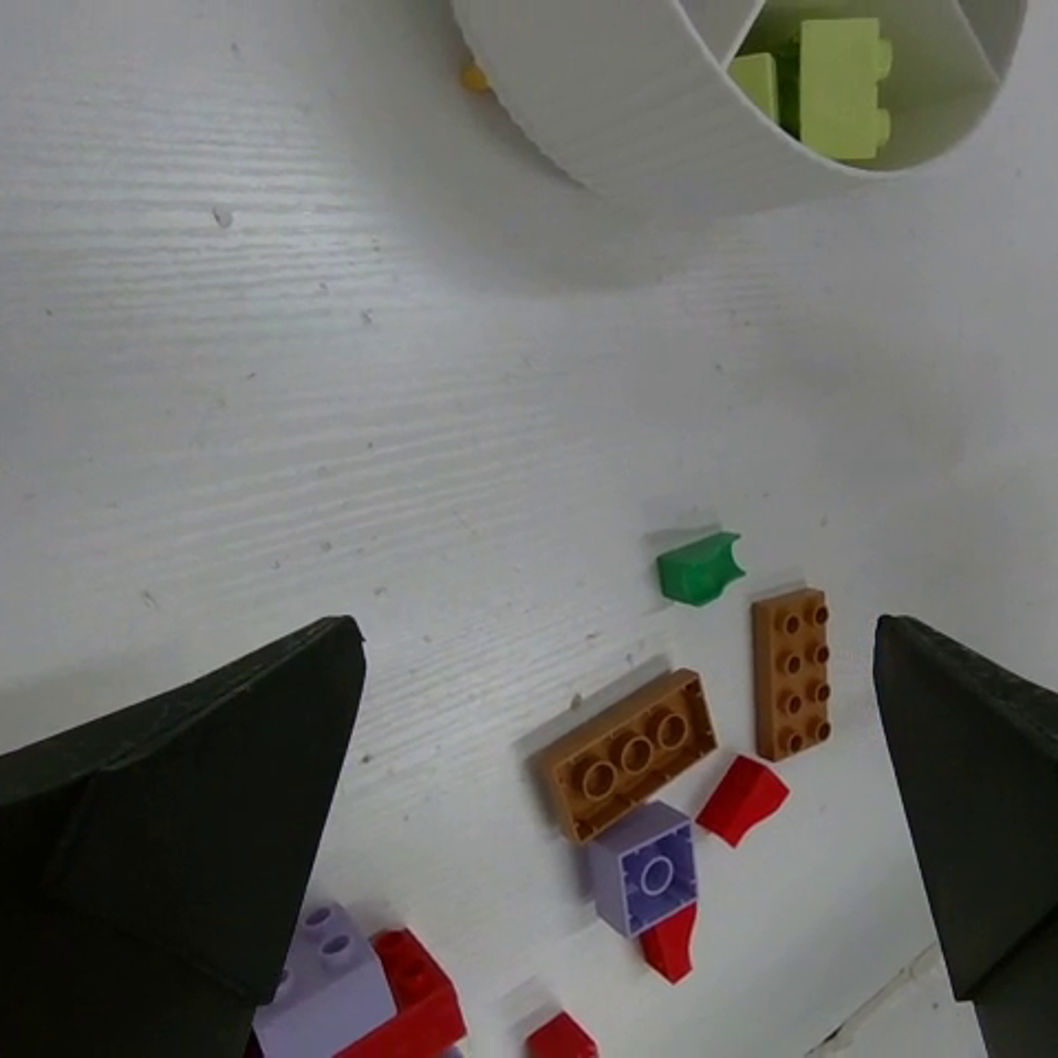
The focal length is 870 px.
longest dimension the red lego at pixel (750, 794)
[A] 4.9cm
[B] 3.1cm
B
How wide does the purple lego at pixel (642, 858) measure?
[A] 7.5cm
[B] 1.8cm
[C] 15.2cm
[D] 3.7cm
D
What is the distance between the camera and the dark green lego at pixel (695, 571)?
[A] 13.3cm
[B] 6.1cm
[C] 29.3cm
C
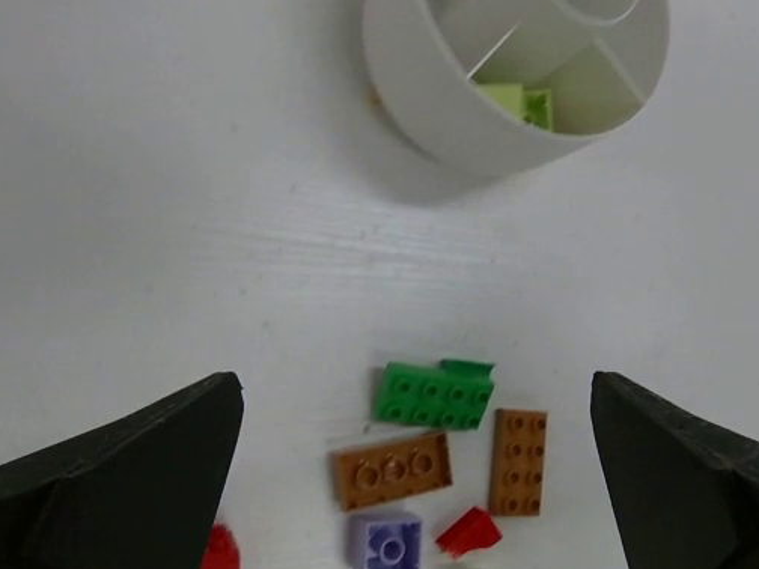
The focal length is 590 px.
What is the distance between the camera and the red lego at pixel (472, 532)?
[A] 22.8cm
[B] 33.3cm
B
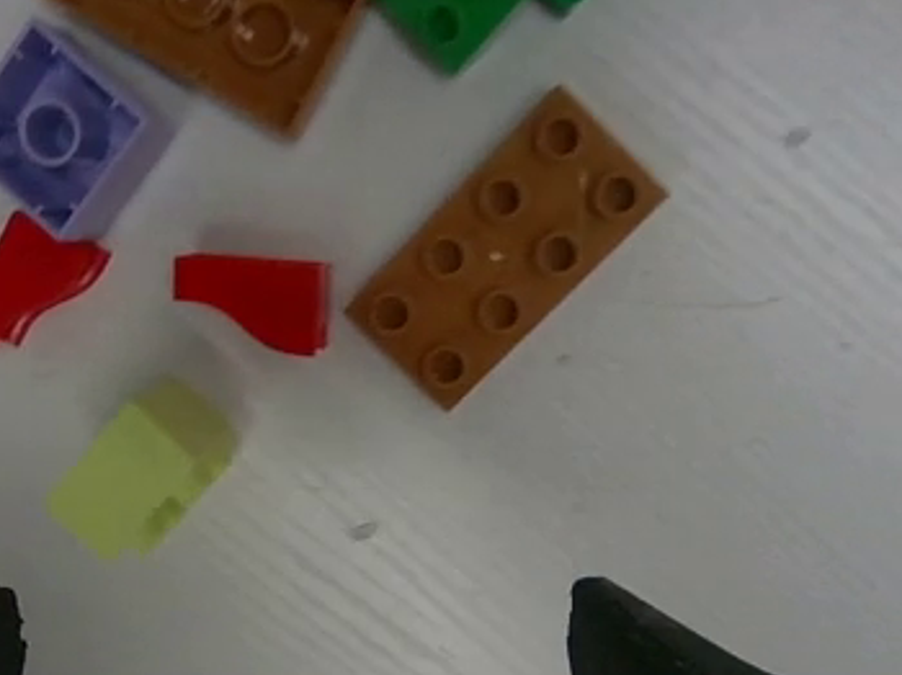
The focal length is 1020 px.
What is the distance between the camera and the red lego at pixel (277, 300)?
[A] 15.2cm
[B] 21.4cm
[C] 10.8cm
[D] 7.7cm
B
